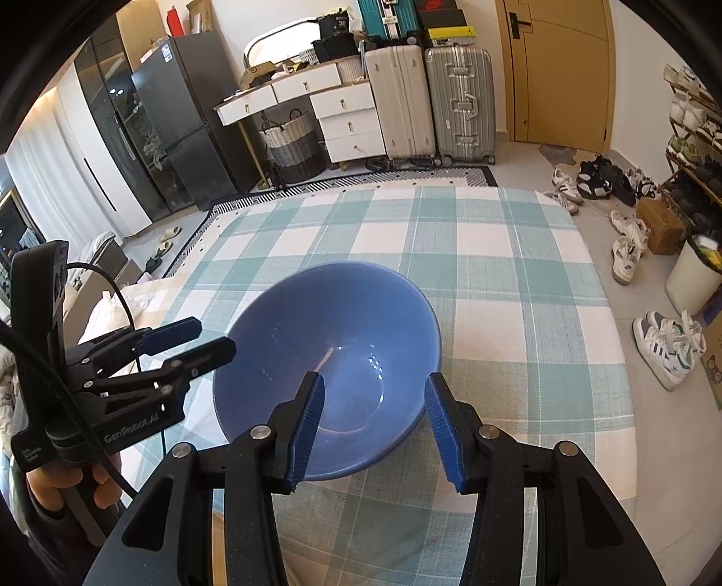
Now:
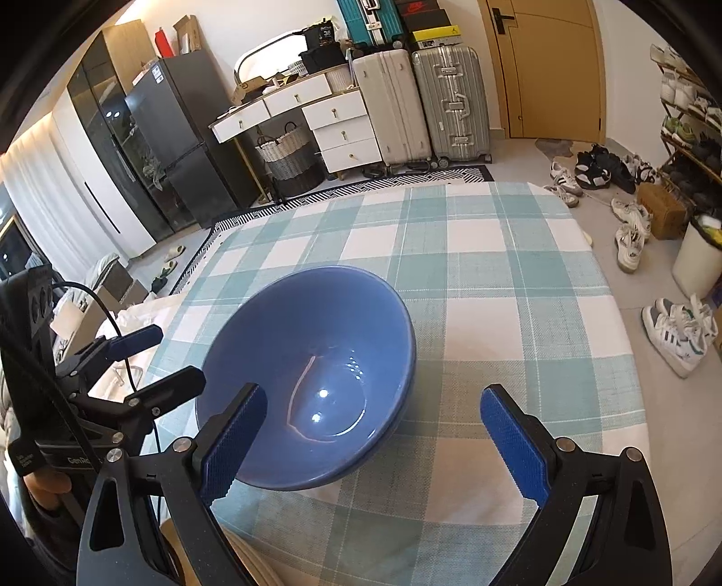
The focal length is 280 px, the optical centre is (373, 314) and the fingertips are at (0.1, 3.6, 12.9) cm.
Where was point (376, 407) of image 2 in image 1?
[395, 402]
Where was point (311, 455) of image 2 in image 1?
[328, 445]
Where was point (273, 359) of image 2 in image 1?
[289, 349]
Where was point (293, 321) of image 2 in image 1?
[311, 313]
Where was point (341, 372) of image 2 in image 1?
[359, 365]
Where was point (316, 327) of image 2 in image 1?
[336, 321]
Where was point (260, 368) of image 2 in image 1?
[276, 358]
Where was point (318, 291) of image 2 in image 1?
[341, 285]
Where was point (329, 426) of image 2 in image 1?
[347, 418]
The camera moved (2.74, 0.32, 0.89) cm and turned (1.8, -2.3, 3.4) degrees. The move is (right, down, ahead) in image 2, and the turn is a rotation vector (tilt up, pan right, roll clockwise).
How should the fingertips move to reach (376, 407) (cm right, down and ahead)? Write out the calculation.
In image 1: (395, 402)
Lens distortion: small
Corrected for the turn = (395, 402) rotated by (-1.8, 2.3, -3.4) degrees = (412, 410)
Shift in x = 412 - 376 = 36 px
Pixels from centre = 412 - 373 = 39 px
Depth = (focal length · move right - pixels from centre · move ahead) / shift = (280 · 2.74 - 39 · 0.89) / 36 = (767.2 - 34.71) / 36 = 732.49 / 36 = 20.3 cm
Right of the camera ≈ 0.2 cm
Down from the camera ≈ 7.0 cm
From the fingertips = (right, down, depth) - fingertips = (0.2, 7.0, 20.3) - (0.1, 3.6, 12.9) = (0.1, 3.4, 7.4) cm
Between the fingers? no
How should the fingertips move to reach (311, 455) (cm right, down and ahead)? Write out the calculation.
In image 1: (328, 445)
Lens distortion: too large to triangulate
Depth by eye ≈ 19.6 cm
Right of the camera ≈ -4.9 cm
Down from the camera ≈ 11.1 cm
From the fingertips = (right, down, depth) - fingertips = (-4.9, 11.1, 19.6) - (0.1, 3.6, 12.9) = (-5.0, 7.5, 6.7) cm
Between the fingers? no
